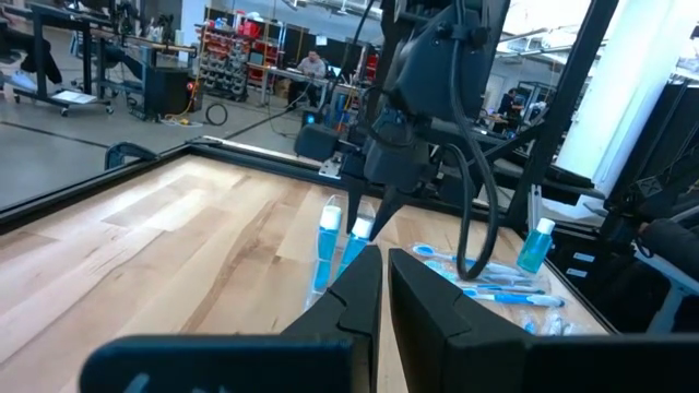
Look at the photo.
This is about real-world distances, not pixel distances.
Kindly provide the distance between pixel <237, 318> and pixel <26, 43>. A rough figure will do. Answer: Around 4.0 meters, point to point.
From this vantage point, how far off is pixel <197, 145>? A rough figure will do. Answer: Roughly 0.7 meters.
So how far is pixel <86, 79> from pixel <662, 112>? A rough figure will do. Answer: Around 5.5 meters.
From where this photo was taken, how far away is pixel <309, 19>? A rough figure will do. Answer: It's about 4.1 meters away.
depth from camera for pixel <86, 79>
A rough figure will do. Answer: It's roughly 3.4 meters from the lens.
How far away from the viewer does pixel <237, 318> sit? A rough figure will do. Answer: 0.3 meters.
